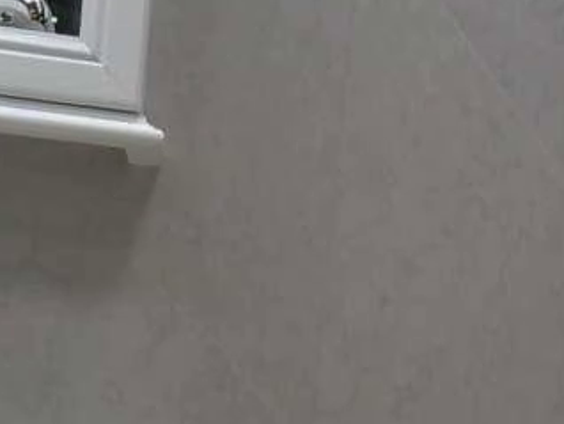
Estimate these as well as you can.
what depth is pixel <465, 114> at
Pixel <465, 114> has a depth from the camera of 0.686 m.
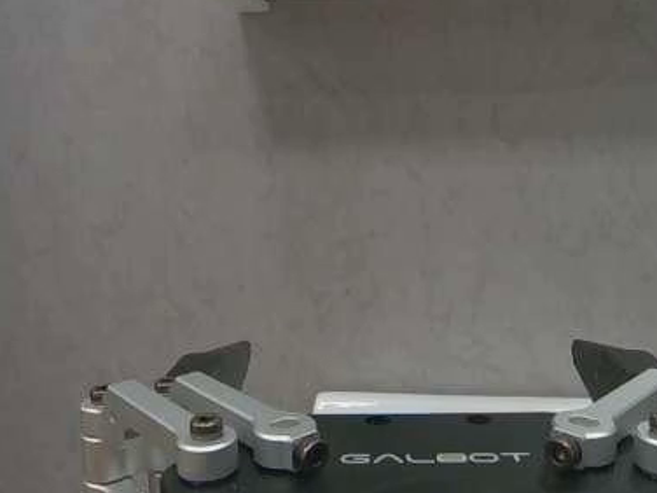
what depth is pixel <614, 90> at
Pixel <614, 90> has a depth from the camera of 0.585 m.
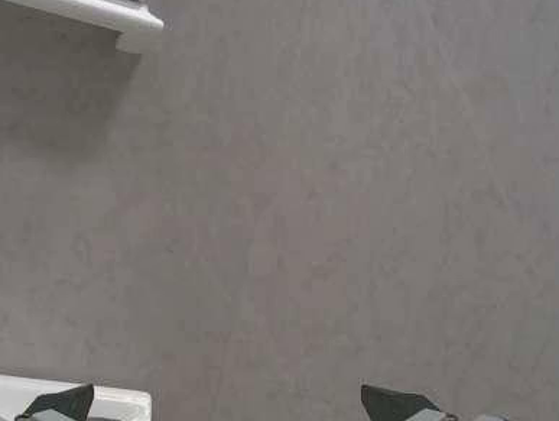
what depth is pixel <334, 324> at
Pixel <334, 324> has a depth from the camera of 0.702 m.
